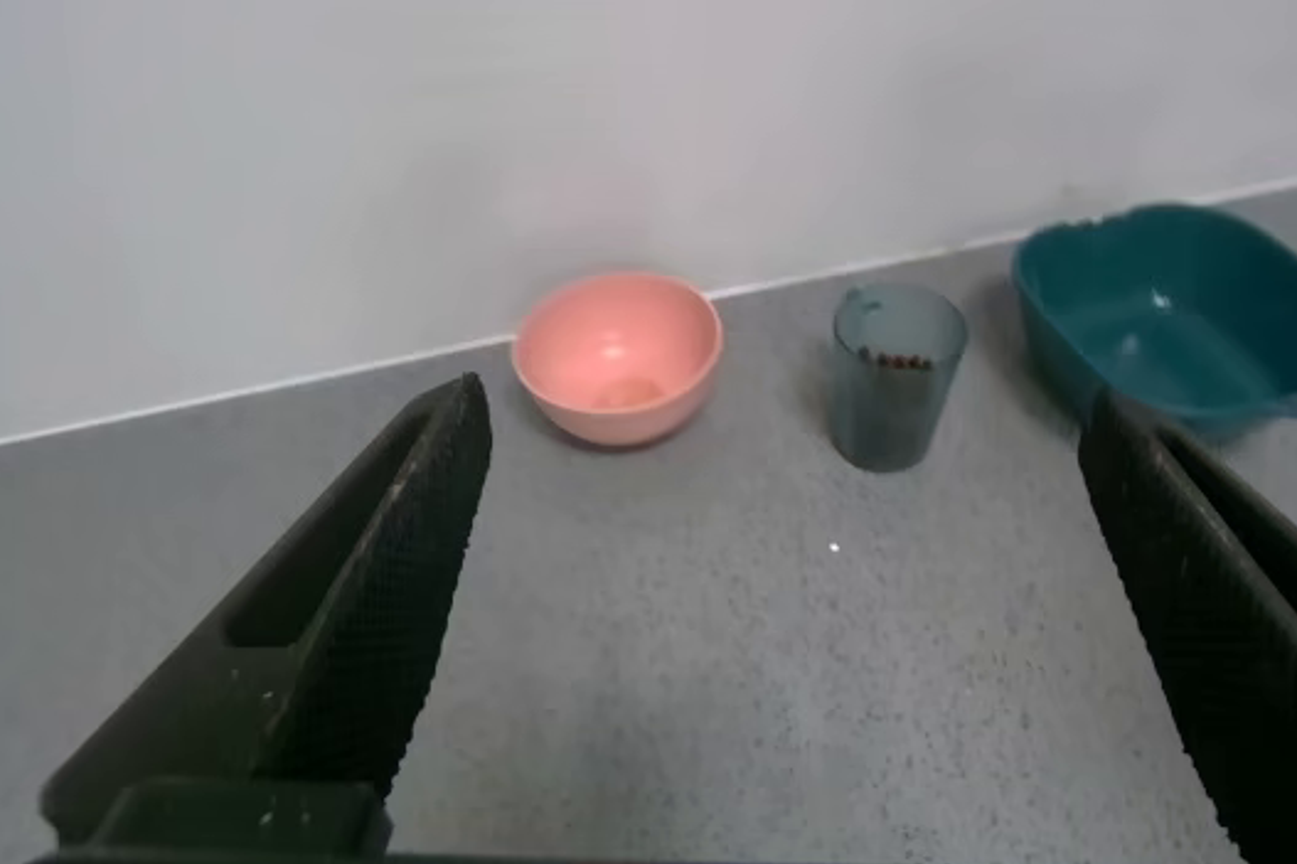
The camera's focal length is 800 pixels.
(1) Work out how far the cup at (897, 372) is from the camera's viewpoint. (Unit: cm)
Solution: 48.0 centimetres
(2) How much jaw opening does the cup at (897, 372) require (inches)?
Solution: 2.9 inches
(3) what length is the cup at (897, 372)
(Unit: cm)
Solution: 12.8 centimetres
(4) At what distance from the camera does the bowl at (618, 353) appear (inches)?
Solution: 24.7 inches
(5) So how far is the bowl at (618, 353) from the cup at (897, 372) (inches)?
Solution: 9.4 inches
